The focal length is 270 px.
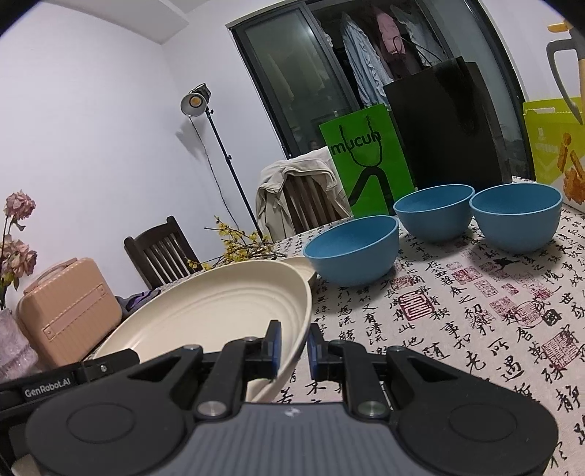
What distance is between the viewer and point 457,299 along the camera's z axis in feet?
0.90

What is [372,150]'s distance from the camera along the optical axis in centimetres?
59.1

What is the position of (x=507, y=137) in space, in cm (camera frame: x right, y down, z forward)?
(208.3, -123.7, 180.4)

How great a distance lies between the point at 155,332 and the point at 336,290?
0.28 meters

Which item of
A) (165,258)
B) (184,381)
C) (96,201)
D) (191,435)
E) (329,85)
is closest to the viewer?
(191,435)

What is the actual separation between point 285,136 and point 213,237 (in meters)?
0.97

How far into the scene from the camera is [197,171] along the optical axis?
1.86 metres

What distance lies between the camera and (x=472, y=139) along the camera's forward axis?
47.3 cm

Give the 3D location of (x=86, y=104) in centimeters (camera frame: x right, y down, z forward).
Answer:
(-103.3, -80.0, 87.8)

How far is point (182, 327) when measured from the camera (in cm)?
21.6

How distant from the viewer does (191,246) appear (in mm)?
1531

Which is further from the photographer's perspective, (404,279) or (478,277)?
(404,279)

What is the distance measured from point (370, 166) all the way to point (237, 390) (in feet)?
2.11

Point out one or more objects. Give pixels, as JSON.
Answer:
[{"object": "bowls", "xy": [353, 249]}]

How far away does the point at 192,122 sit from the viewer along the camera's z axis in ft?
5.82

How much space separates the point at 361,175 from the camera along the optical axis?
0.63 m

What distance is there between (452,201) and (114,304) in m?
0.93

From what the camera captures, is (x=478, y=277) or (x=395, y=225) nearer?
(x=478, y=277)
